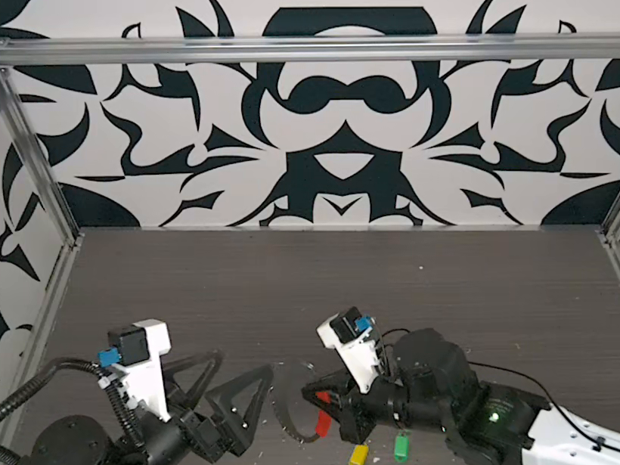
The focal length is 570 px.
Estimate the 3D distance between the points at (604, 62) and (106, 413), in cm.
98.1
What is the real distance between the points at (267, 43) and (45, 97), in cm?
41.6
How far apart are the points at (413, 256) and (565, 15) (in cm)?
52.4
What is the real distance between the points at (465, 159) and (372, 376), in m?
0.65
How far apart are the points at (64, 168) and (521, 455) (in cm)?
100.7
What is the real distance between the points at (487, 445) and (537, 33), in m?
0.73
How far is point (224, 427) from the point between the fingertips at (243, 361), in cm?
10.5
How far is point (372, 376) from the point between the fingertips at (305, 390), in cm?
11.1
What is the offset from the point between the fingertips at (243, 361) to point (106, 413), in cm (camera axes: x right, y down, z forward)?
-10.3, 3.1, -11.5
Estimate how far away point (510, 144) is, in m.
1.13
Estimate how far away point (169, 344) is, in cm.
53.2
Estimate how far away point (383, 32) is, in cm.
94.6
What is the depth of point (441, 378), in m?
0.56
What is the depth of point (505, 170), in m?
1.16
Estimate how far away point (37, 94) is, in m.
1.03
